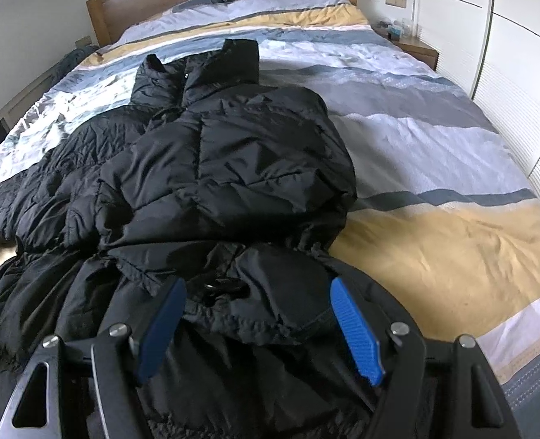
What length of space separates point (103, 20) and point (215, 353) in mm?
2124

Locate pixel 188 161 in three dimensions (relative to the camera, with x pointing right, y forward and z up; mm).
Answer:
(-80, 238, 57)

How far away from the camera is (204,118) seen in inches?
10.45

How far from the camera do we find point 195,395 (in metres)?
0.125

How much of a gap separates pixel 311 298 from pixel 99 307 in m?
0.169

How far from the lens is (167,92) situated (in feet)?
1.376

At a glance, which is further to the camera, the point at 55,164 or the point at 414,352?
the point at 55,164

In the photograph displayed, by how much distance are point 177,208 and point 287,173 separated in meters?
0.100

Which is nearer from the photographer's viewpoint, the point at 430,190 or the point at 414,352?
the point at 414,352

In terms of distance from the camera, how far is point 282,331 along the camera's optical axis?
0.460 feet

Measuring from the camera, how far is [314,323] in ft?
0.469

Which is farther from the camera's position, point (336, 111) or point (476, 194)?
point (336, 111)

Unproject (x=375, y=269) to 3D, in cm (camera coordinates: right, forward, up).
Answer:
(10.7, 23.8, -5.1)

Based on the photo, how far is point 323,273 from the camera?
0.187 meters

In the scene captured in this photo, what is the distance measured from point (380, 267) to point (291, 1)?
145.9 cm

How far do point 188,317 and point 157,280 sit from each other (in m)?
0.035

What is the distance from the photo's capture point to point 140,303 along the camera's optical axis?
6.47 inches

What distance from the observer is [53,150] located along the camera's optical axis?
36.9 centimetres

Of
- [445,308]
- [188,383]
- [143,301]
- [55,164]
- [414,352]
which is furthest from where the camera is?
[55,164]

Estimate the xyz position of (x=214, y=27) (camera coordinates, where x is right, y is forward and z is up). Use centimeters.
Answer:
(-27.4, 101.2, 98.2)

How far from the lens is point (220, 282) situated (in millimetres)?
173

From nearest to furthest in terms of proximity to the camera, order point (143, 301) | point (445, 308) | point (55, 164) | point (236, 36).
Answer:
point (143, 301), point (445, 308), point (55, 164), point (236, 36)

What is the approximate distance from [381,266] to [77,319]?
28.4 centimetres
